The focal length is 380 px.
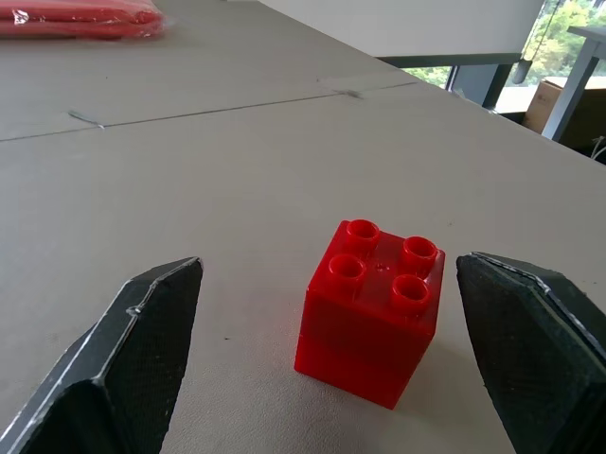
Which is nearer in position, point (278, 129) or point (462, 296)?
point (462, 296)

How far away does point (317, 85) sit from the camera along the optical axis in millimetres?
308

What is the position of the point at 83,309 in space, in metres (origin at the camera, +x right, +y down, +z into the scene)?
(-0.070, 0.027, 0.122)

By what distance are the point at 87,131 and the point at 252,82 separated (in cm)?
13.4

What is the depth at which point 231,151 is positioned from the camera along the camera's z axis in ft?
0.69

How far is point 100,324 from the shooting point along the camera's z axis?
6.4 centimetres

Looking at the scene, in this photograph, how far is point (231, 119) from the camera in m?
0.24

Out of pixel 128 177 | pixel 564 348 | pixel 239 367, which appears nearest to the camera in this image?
pixel 564 348

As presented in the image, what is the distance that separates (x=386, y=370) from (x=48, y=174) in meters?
0.17

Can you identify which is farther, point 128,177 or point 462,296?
point 128,177

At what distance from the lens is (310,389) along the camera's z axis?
0.11m

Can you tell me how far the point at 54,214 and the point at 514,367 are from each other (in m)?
0.17

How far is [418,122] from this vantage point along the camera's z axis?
271 millimetres

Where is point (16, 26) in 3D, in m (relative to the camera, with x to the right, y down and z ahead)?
(-0.231, -0.166, 0.304)

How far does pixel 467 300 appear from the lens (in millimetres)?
97

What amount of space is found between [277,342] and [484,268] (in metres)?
0.07

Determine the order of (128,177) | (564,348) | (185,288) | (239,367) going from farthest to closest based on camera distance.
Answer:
(128,177) → (239,367) → (185,288) → (564,348)

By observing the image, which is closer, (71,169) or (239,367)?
(239,367)

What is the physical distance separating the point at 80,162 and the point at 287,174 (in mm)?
105

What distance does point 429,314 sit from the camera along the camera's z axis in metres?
0.09

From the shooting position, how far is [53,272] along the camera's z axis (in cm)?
13.2

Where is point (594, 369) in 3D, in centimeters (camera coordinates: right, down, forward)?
(4.5, 2.2, 5.6)

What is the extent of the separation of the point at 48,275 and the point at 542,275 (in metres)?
0.15
